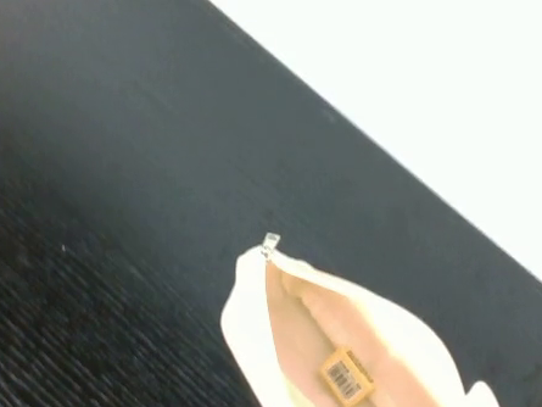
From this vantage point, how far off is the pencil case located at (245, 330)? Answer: 47.5 centimetres
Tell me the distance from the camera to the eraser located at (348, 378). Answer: 44.9 centimetres
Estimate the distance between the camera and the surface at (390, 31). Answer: 57.2 centimetres
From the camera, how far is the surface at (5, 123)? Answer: 54.2 centimetres
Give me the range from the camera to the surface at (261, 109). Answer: 55.2 centimetres
